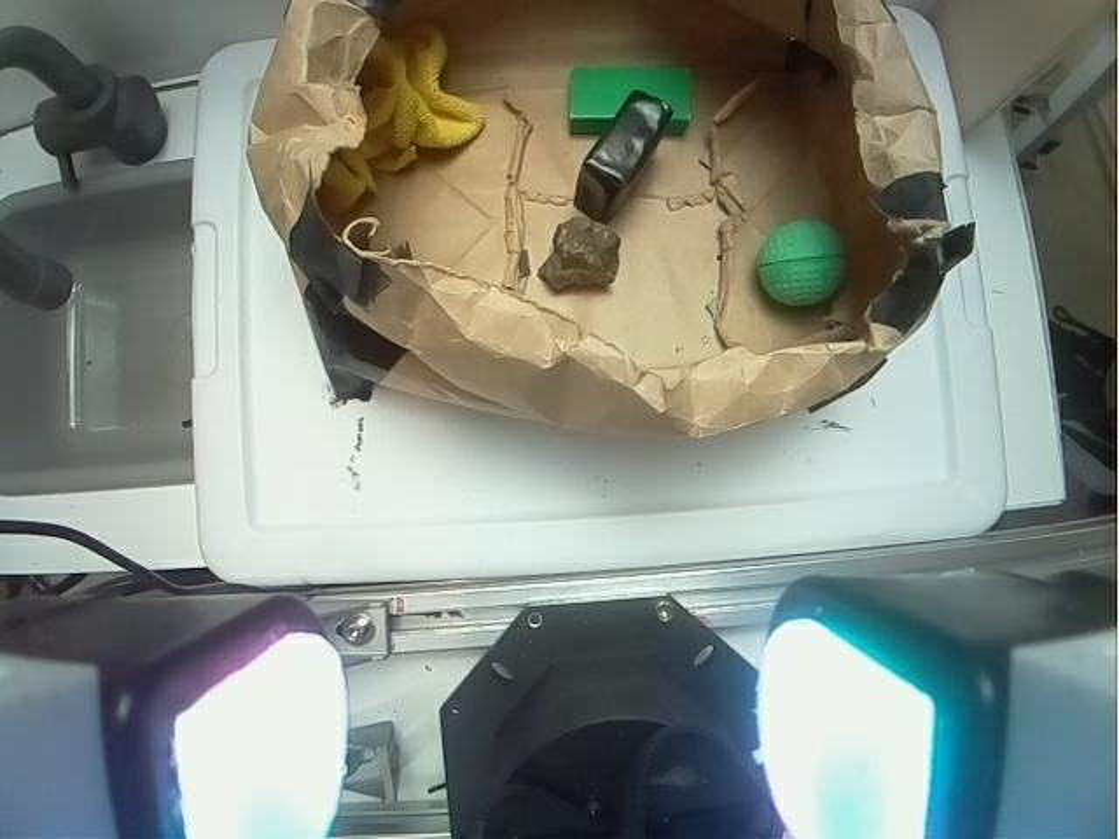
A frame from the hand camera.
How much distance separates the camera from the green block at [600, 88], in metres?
0.288 metres.
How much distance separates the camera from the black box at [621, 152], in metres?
0.263 metres.
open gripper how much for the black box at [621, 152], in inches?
0.9 inches.
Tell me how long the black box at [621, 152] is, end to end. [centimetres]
6.1 centimetres.
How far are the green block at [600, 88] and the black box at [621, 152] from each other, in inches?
2.1 inches.
